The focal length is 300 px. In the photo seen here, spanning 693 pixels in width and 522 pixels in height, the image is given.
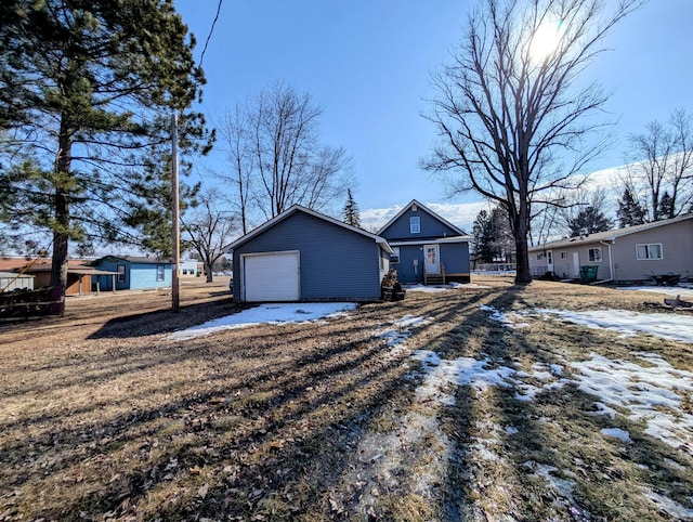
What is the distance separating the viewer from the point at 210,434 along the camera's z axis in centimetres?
292

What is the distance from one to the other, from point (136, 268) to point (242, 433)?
3483 cm

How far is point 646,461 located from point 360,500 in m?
2.36

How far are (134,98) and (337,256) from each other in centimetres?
873

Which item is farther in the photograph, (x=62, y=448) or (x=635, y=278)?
(x=635, y=278)

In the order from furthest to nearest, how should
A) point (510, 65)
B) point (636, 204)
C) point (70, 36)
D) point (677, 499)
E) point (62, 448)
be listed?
point (636, 204) > point (510, 65) > point (70, 36) > point (62, 448) > point (677, 499)

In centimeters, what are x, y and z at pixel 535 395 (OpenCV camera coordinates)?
(230, 164, 359)

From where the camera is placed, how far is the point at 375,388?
3.88 m

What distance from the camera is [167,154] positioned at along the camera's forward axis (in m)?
10.6

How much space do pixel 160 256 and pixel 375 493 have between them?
11649 mm

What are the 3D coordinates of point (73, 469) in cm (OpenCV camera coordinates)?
(-230, 175, 248)

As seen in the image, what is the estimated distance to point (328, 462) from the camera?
2467 millimetres

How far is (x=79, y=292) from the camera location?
86.3 feet

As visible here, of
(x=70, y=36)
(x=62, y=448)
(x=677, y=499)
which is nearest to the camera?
(x=677, y=499)

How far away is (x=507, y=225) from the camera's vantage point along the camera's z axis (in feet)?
129

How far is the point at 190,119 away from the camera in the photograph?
10.9m

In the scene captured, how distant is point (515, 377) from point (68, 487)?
487 cm

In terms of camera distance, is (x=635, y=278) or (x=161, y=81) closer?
(x=161, y=81)

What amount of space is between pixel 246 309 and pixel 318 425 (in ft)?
28.9

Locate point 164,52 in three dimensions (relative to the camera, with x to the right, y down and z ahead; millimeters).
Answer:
(-5453, -6229, 8828)

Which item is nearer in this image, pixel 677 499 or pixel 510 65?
pixel 677 499

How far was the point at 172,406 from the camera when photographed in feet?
11.5

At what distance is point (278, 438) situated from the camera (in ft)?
9.34
